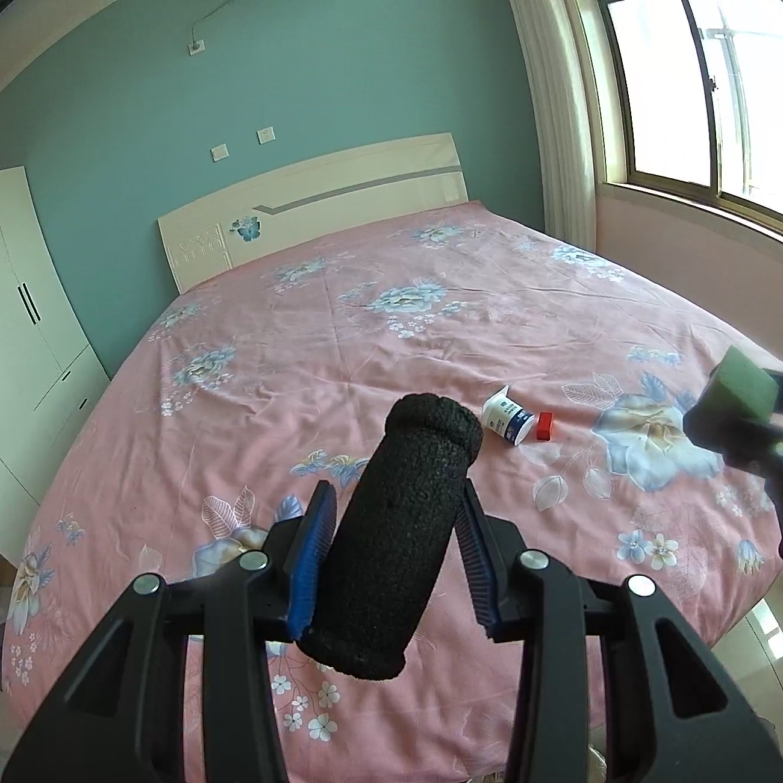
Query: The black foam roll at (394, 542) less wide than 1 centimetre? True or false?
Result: False
